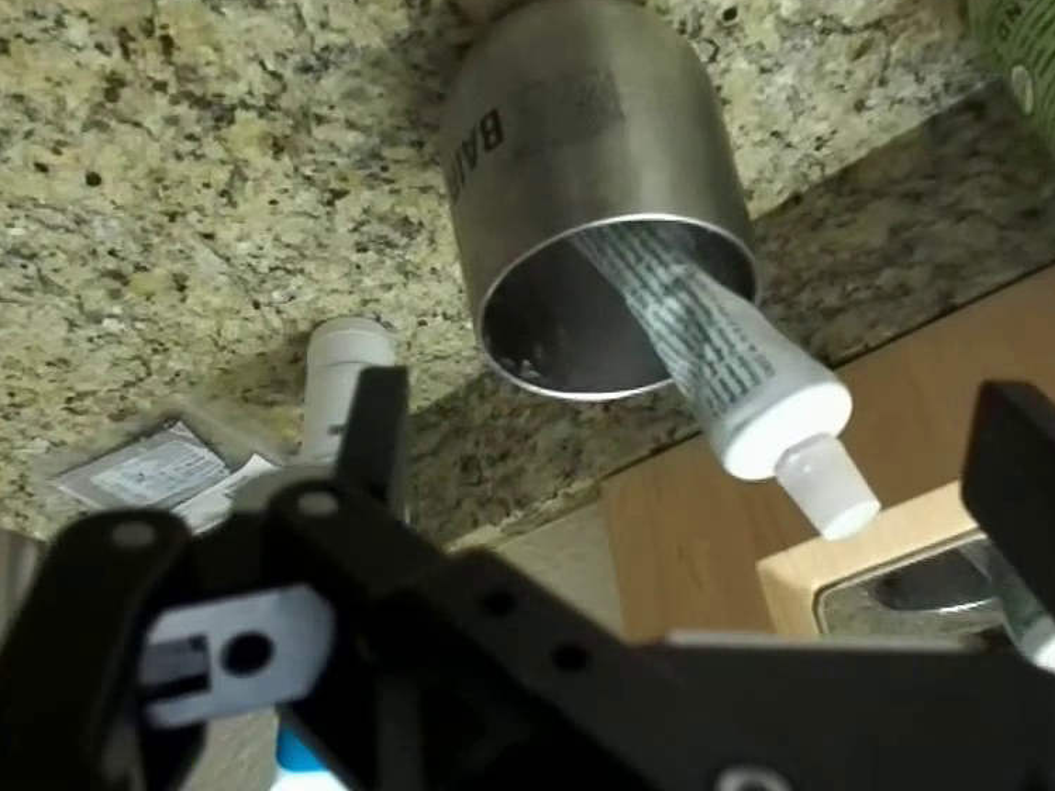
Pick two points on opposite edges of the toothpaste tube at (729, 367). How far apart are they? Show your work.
Physical span ≈ 3.1 cm
Endpoints: (691, 411), (770, 322)
Span in pixels = sqrt((770 - 691)^2 + (411 - 322)^2) = 119 px
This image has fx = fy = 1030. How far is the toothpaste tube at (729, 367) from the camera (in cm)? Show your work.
Depth = focal length * physical span / span in pixels = 1030 * 3.1 / 119 = 26.8 cm
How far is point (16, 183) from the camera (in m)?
0.366
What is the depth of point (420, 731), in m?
0.098
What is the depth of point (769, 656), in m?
0.095
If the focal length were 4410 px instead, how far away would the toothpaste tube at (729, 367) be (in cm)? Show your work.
Depth = focal length * physical span / span in pixels = 4410 * 3.1 / 119 = 114.9 cm
